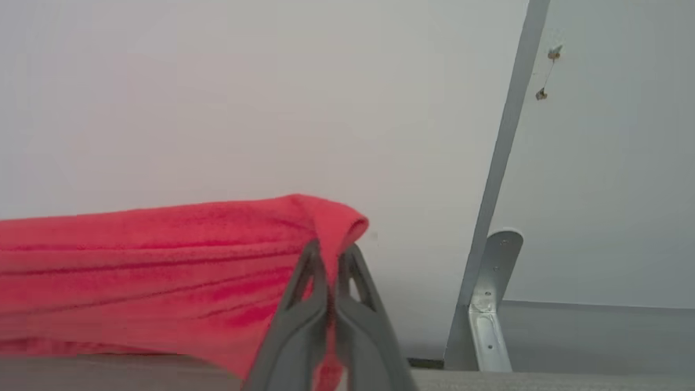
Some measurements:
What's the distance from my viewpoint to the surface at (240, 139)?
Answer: ~13.4 inches.
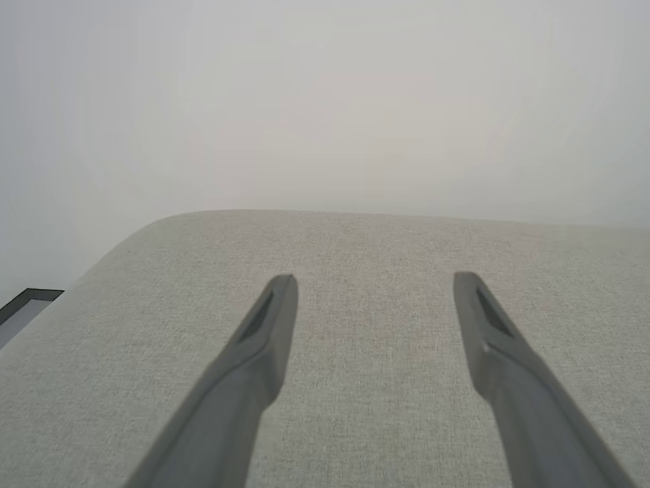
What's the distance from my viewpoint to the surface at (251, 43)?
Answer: ~25.7 inches.
